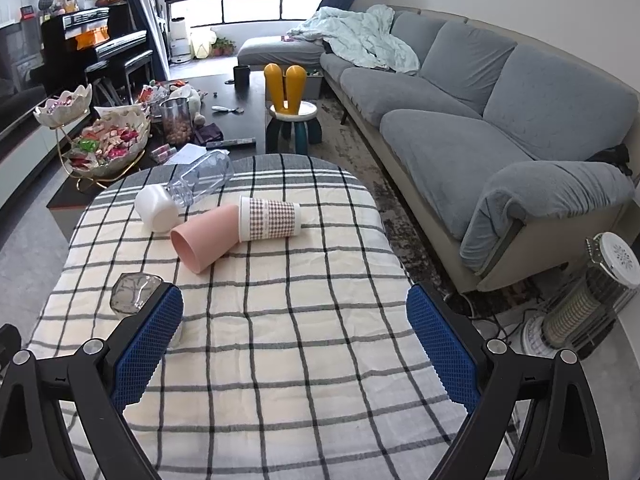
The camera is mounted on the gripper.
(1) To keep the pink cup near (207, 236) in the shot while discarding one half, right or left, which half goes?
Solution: right
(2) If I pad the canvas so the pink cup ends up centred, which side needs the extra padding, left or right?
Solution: left
